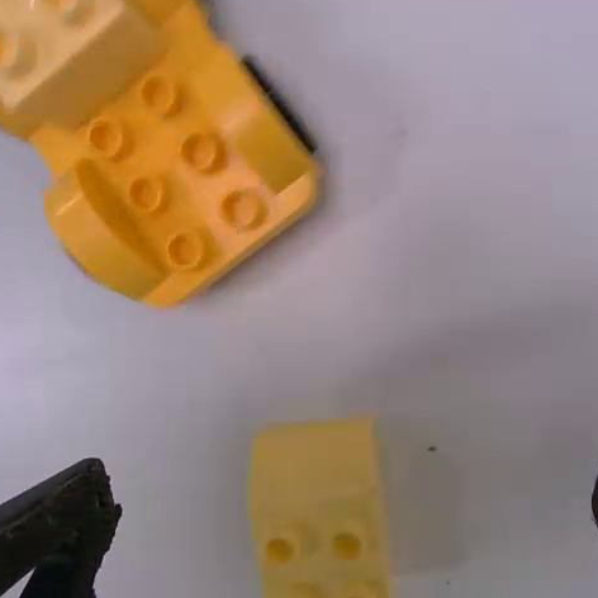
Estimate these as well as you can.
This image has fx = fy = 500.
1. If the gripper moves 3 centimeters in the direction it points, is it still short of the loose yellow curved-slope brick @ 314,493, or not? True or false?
False
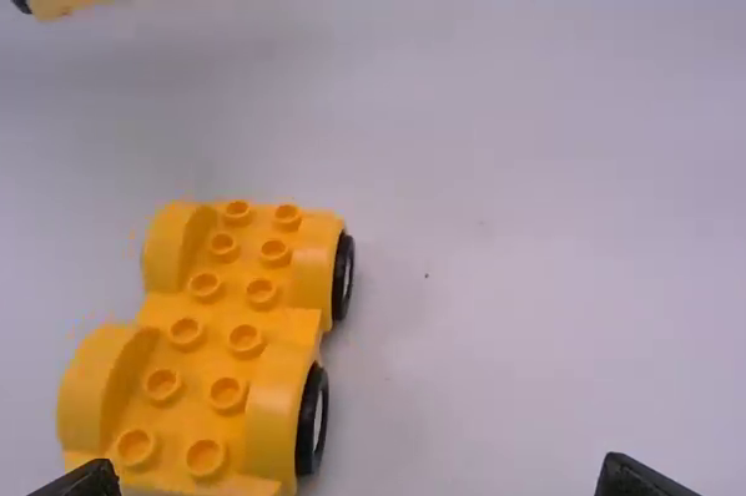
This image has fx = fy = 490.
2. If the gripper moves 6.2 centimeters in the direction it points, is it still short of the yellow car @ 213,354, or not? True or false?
False
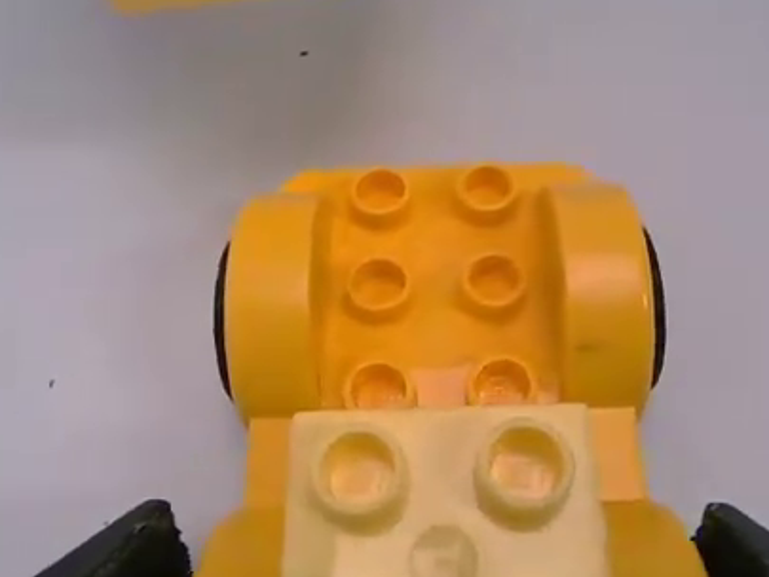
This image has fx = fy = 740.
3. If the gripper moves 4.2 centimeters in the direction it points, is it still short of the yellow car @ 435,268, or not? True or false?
False
